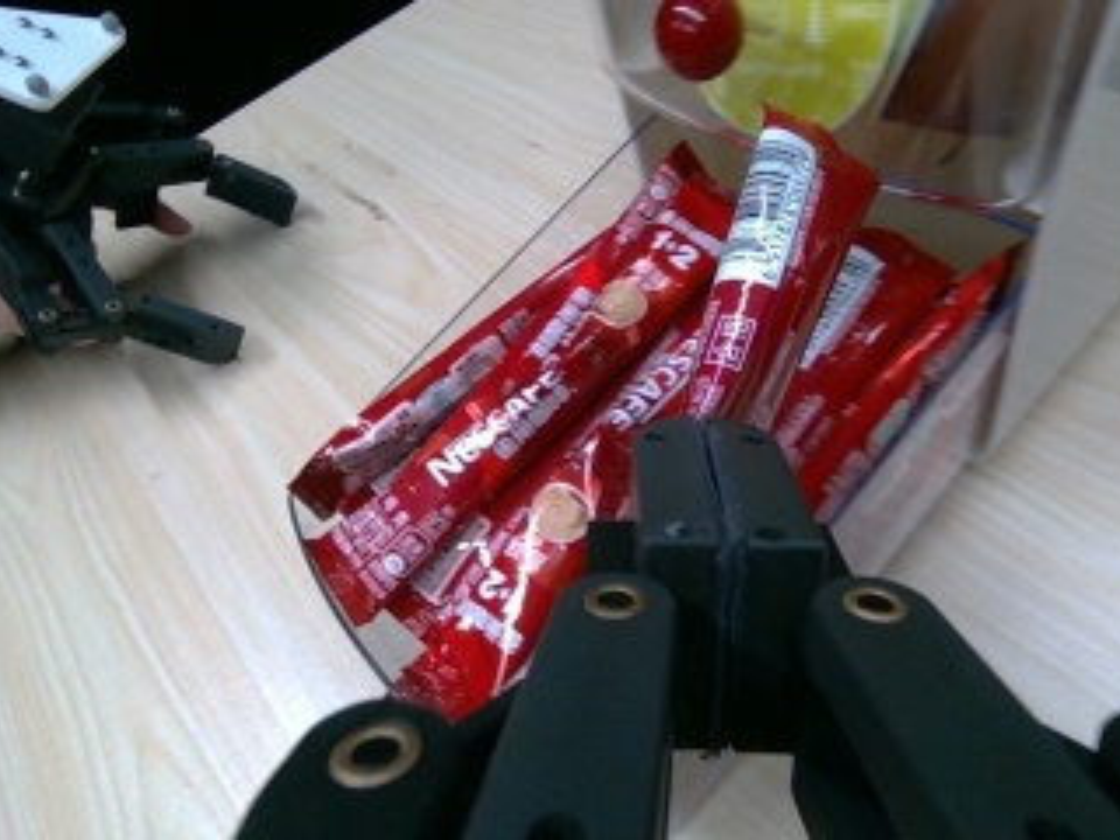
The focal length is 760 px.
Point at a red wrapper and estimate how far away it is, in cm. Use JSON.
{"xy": [810, 187], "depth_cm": 11.6}
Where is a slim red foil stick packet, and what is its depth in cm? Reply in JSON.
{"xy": [565, 362], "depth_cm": 18.6}
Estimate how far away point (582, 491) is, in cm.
18.2
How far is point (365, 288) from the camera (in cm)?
34.5
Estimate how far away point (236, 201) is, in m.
0.38
